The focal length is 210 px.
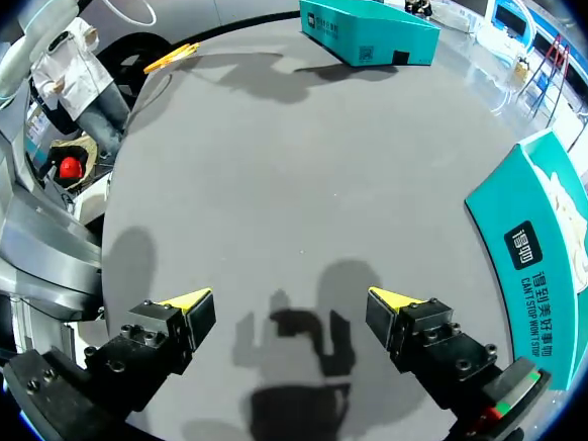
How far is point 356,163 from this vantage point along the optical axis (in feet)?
0.97

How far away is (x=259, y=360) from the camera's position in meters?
0.20

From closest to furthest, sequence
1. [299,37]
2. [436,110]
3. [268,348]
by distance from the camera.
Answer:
[268,348]
[436,110]
[299,37]

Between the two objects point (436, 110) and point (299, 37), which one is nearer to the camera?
point (436, 110)

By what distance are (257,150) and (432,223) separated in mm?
283

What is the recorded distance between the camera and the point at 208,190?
0.30 metres

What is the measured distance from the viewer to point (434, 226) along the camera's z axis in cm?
24.7

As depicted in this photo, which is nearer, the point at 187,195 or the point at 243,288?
the point at 243,288

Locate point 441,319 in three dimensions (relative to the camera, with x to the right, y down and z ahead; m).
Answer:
(0.059, 0.040, 0.064)

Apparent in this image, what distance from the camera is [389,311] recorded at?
8.4 centimetres

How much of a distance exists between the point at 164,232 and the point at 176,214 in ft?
0.11

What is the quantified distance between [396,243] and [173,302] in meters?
0.24

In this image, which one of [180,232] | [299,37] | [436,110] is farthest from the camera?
[299,37]

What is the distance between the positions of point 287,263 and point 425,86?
20.38 inches

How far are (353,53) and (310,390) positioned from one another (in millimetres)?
628

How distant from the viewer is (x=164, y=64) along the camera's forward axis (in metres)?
0.58

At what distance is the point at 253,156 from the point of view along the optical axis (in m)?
0.32

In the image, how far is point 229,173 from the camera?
1.016 ft

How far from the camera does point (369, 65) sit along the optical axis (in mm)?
414

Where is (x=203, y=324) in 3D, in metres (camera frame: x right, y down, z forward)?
(-0.046, 0.053, 0.094)

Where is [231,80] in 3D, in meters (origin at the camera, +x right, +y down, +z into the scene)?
(-0.152, -0.343, 0.430)

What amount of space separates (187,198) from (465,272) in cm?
41.8

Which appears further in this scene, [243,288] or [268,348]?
[243,288]
